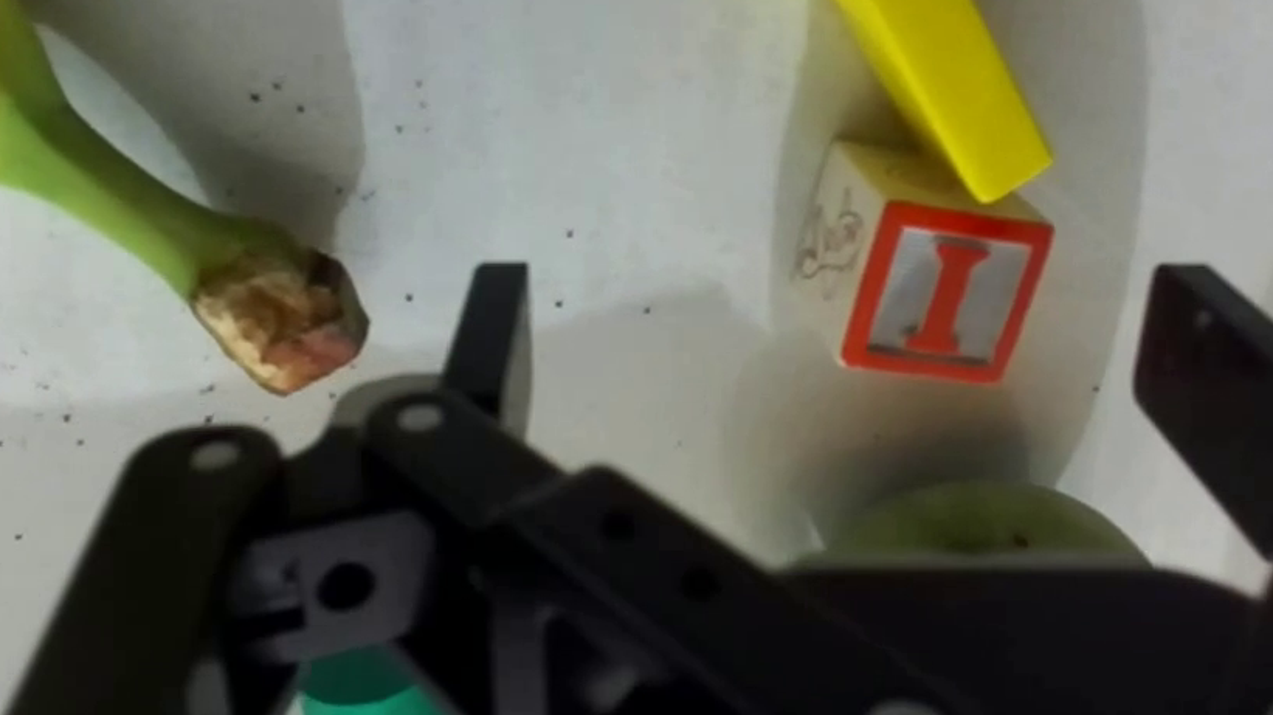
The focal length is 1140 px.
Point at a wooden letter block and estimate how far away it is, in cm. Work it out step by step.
Pixel: (923, 258)
Opposite edges: (802, 234), (1029, 307)
Size in the image = √((1029 − 802)² + (307 − 234)²) = 238 px
Physical size ≈ 4.1 cm
Distance from the camera = focal length × physical size / size in the image = 1140 × 4.1 / 238 = 19.6 cm
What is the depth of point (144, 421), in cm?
20.9
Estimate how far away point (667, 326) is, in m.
0.215
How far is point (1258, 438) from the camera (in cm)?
13.2
